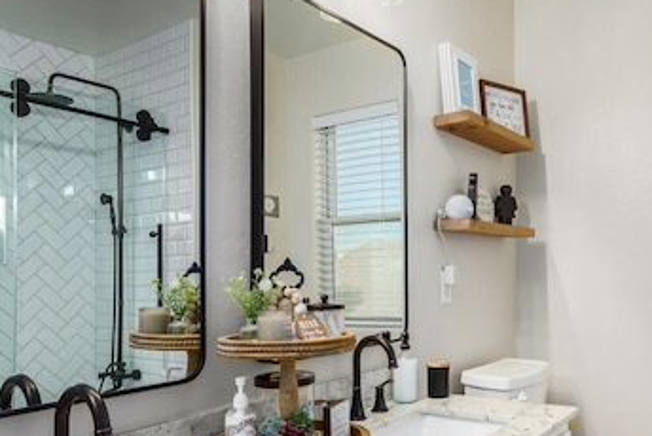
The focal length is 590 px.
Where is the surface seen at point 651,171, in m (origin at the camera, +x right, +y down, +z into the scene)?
(1.47, -0.22, 2.50)

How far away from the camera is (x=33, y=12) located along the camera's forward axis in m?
1.23

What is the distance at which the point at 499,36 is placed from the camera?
291cm

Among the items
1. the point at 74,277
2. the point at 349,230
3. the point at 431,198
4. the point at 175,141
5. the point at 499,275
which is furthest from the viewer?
the point at 499,275

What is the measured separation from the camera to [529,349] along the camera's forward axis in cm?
278

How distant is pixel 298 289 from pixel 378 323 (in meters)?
0.42

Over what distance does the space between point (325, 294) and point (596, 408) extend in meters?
1.63

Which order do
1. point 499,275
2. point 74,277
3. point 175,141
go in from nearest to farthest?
point 74,277, point 175,141, point 499,275

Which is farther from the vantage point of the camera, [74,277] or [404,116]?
[404,116]

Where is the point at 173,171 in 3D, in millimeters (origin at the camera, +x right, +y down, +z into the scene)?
(-332, -96, 1422)

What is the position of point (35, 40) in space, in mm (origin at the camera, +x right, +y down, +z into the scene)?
(-515, -312, 1221)

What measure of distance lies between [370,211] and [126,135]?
858mm

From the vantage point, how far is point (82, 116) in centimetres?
126

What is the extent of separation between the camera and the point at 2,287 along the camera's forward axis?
112 cm

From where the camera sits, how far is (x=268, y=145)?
1621 mm

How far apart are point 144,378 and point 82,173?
0.44 metres

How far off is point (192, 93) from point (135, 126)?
0.56 ft

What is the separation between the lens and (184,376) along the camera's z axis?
4.52 ft

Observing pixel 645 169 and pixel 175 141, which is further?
pixel 645 169

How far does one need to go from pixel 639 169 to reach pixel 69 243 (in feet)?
7.68

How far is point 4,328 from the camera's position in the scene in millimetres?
1120

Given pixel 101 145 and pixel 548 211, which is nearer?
pixel 101 145

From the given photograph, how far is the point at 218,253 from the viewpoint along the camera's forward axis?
4.92ft
